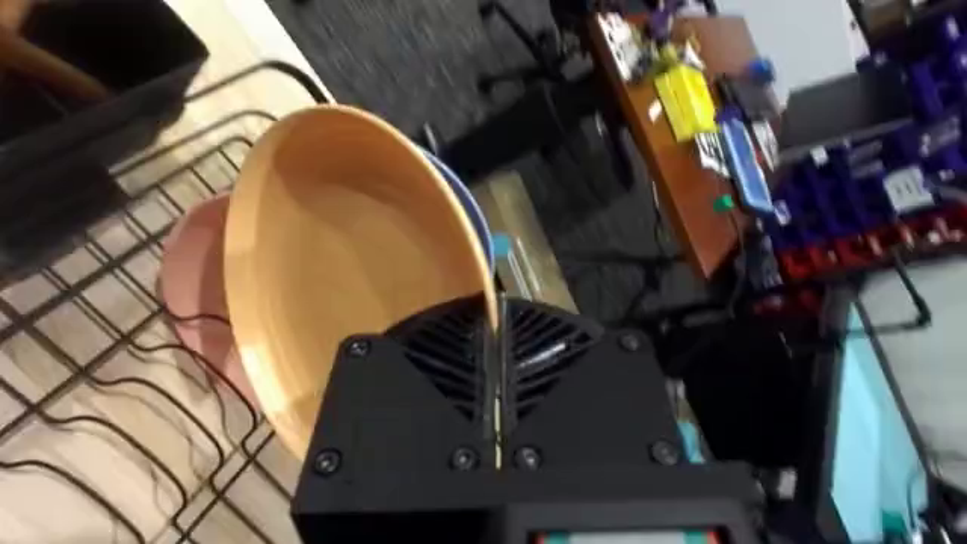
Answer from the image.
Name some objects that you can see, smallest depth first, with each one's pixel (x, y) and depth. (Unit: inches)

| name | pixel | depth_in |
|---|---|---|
| wooden utensil | [17, 53] | 8.9 |
| black utensil holder | [58, 151] | 10.1 |
| black wire dish rack | [114, 429] | 12.8 |
| pink bowl | [191, 278] | 13.4 |
| computer monitor | [868, 482] | 51.6 |
| yellow package | [683, 91] | 52.3 |
| wooden desk | [688, 192] | 53.1 |

